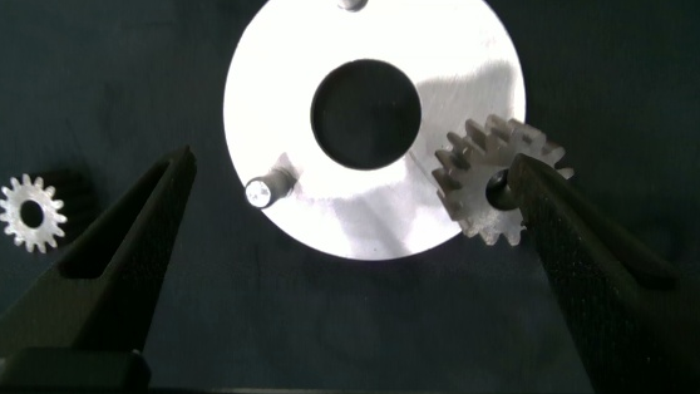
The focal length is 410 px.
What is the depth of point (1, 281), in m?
0.249
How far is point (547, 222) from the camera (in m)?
0.102
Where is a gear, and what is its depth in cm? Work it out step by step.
Pixel: (473, 175)
Opposite edges: (462, 227), (517, 120)
Size in the image = √((517 − 462)² + (227 − 120)²) = 120 px
Physical size ≈ 4.1 cm
Distance from the camera = focal length × physical size ÷ size in the image = 410 × 4.1 ÷ 120 = 14.0 cm
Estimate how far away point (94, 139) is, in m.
0.220
